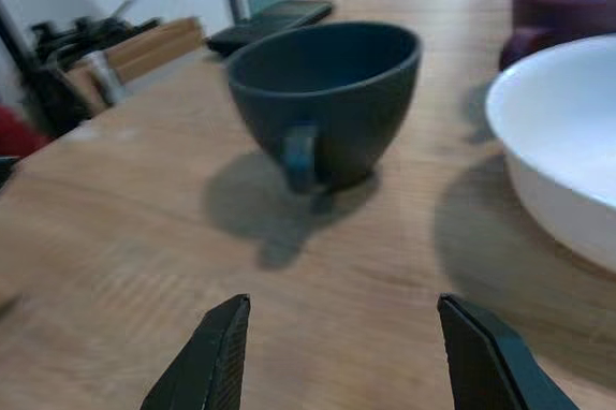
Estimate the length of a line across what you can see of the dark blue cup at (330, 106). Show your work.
True size ≈ 7.5 cm
Endpoints: (247, 126), (413, 87)
Size in the image = √((413 - 247)² + (126 - 87)²) = 171 px
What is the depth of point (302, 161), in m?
0.172
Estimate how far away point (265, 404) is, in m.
0.134
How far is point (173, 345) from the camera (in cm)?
16.1
